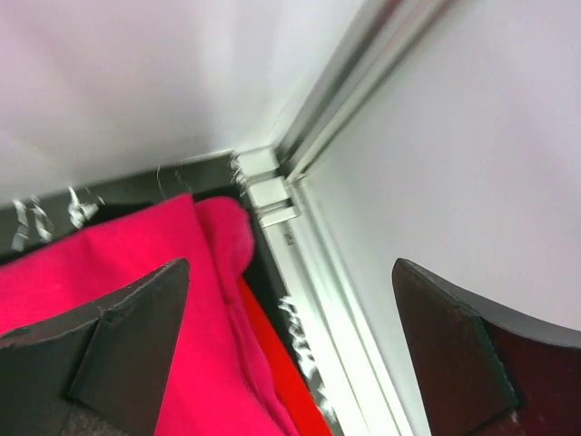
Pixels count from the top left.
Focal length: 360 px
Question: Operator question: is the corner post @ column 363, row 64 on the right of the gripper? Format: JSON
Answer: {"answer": true}

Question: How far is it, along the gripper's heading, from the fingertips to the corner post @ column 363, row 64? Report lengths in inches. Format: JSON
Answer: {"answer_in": 5}

